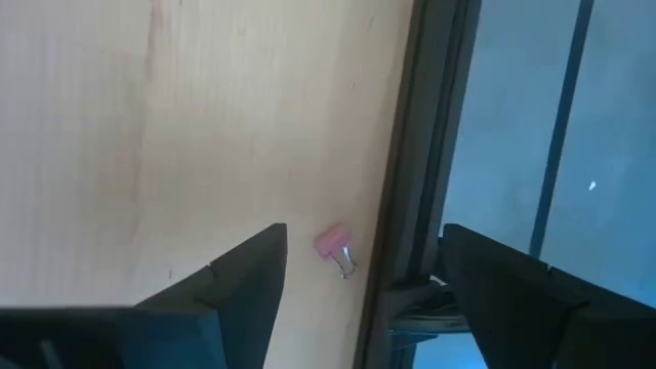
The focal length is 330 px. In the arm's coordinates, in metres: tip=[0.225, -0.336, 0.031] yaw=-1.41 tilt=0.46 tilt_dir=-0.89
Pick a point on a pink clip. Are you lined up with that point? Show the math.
Pink clip: at (336, 246)
Spot straight below the gripper: (317, 215)
Error right in the picture ~ 0.009 m
Error up in the picture ~ -0.015 m
Picture right, in the arm's axes = (cos(yaw), sin(yaw)) = (cos(-1.41), sin(-1.41)) = (0.160, -0.987)
Picture up, in the arm's axes = (-sin(yaw), cos(yaw)) = (0.987, 0.160)
Move = error right * picture right + error up * picture up = 0.009 * (0.160, -0.987) + (-0.015) * (0.987, 0.160) = (-0.013, -0.011) m
Target = tip + move = (0.225, -0.336) + (-0.013, -0.011) = (0.212, -0.347) m
Length of the move = sqrt((-0.013)**2 + (-0.011)**2) = 0.017 m
Lined up (within 0.02 m)? 0.017 < 0.02, so yes
